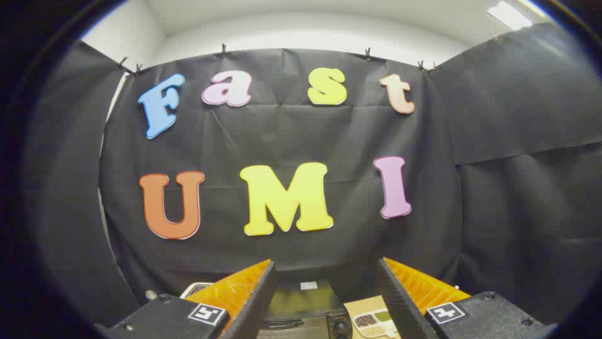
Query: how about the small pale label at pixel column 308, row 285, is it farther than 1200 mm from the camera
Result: No
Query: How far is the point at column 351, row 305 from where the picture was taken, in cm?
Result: 57.1
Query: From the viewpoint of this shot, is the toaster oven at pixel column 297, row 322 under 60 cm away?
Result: Yes
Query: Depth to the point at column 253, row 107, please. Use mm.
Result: 796
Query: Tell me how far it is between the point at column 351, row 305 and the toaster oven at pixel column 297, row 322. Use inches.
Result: 15.3
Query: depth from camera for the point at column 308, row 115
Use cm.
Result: 82.3
